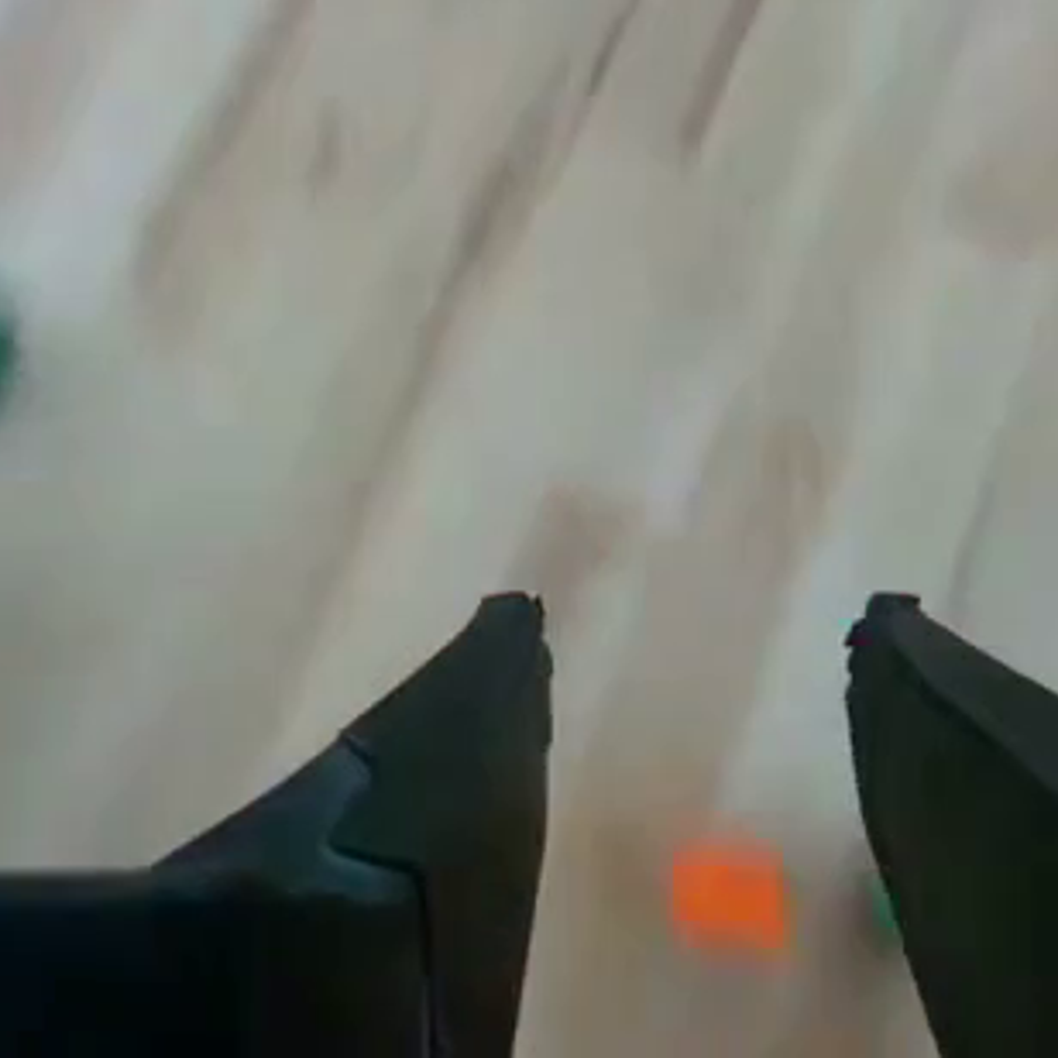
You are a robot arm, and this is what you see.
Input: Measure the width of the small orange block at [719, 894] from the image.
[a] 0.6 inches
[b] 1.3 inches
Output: [b] 1.3 inches
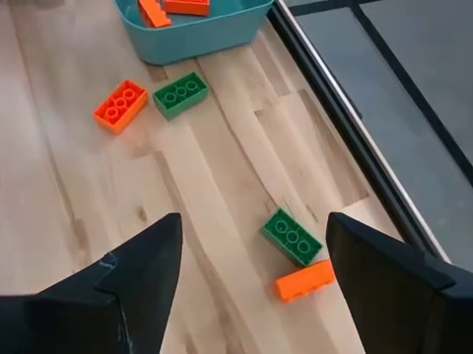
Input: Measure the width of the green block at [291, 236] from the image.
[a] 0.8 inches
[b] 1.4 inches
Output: [b] 1.4 inches
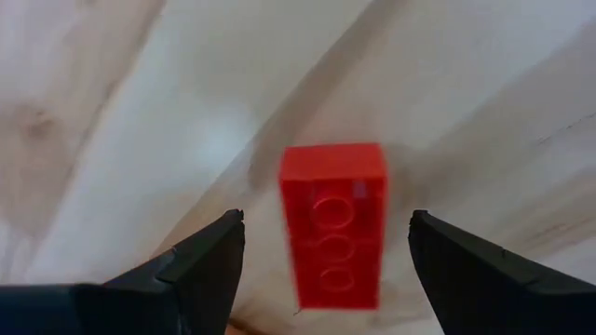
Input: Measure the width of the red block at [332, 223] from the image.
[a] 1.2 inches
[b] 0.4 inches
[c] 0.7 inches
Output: [a] 1.2 inches
